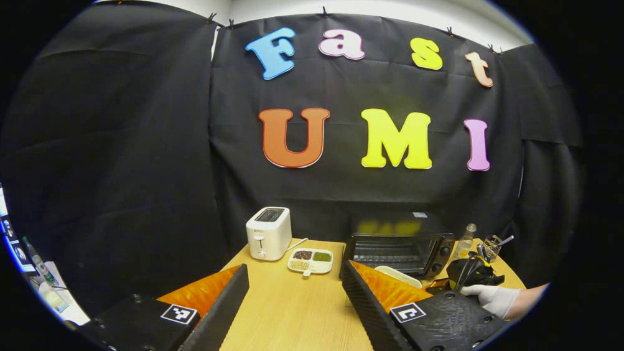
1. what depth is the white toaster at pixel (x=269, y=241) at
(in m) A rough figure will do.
0.59 meters.
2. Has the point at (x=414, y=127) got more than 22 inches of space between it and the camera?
Yes.
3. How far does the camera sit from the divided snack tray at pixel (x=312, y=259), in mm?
606 millimeters.
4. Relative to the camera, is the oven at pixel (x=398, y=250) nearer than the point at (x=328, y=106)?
Yes.
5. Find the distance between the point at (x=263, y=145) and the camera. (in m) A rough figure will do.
0.83 meters.
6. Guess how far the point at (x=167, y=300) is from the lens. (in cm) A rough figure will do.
6 centimeters.
